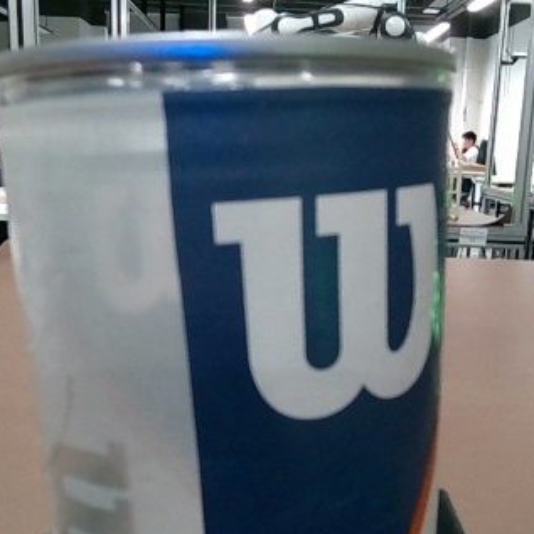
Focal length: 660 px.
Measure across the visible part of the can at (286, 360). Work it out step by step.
Actual size ≈ 6.2 cm
Edge pixels: (34, 358), (438, 362)
Size in pixels = √((438 - 34)² + (362 - 358)²) = 404 px
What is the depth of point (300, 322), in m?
0.088
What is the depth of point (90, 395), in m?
0.093
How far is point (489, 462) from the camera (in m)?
0.436
